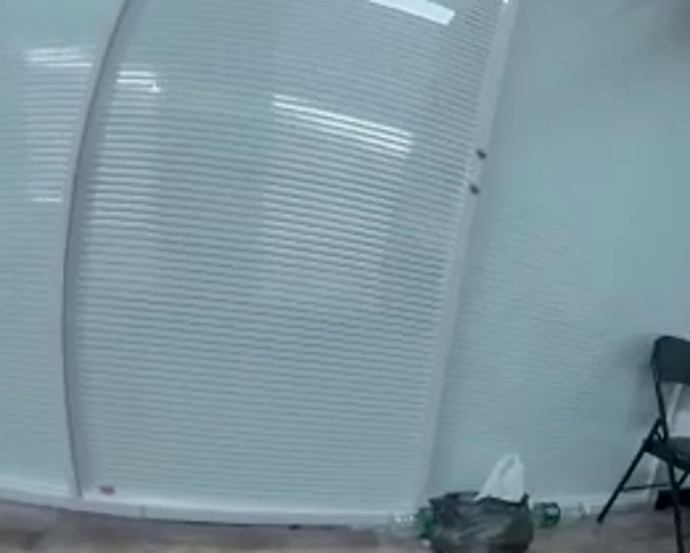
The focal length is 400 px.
300 centimetres — is the spot at pixel 561,263 closer than that to the camera? Answer: yes
How far back from the lens is the spot at pixel 686,231 in centimetres? Answer: 123 centimetres
Compute the depth of the spot at pixel 130,284 in camera coordinates. (Unit: centimetres) Answer: 115 centimetres
